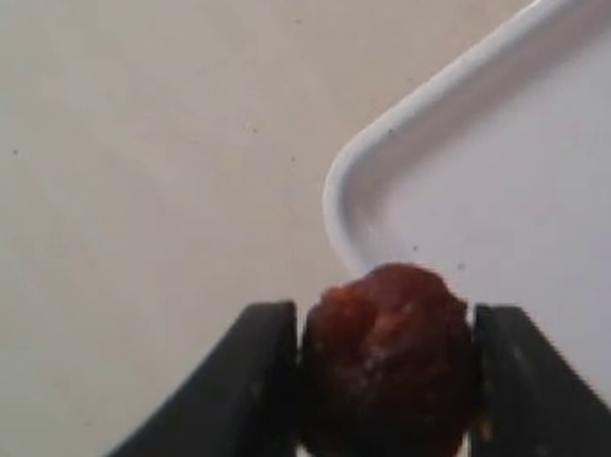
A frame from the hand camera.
Q1. Is the spot at pixel (x=395, y=438) in excess of 0.2 m from the lens? Write 1 for yes and 0 for no.
A1. 0

Q2. how far is it the spot at pixel (x=319, y=450) to the spot at pixel (x=237, y=198)
Give it in m. A rough figure will do.
A2. 0.22 m

Q3. depth of the spot at pixel (x=563, y=9)
Give it in m. A rough figure will do.
A3. 0.25 m

Q4. In this picture, how far from the camera is the spot at pixel (x=319, y=450)? Give it in m. A rough figure will do.
A4. 0.12 m

Q5. How much distance separates the camera from the spot at pixel (x=448, y=235)? Give it in m. A rough figure will do.
A5. 0.29 m

Q6. From where the camera stands, is the spot at pixel (x=237, y=198) or the spot at pixel (x=393, y=370) closer?
A6. The spot at pixel (x=393, y=370)

Q7. Please tell me the depth of the spot at pixel (x=29, y=278) as seen from the camera. Give it in m. A rough figure will do.
A7. 0.39 m

